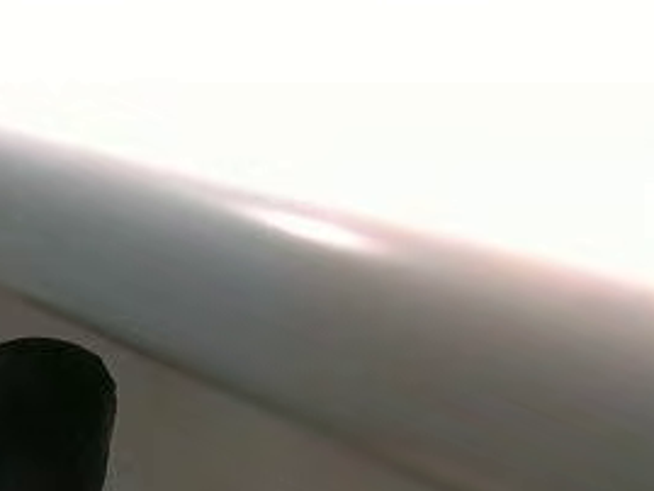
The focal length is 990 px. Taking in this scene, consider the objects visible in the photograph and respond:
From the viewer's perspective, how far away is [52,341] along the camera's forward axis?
90 mm

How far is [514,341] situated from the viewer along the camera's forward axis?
65mm

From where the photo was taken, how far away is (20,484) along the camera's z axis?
0.246 feet

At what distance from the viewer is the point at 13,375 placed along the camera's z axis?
0.271 ft
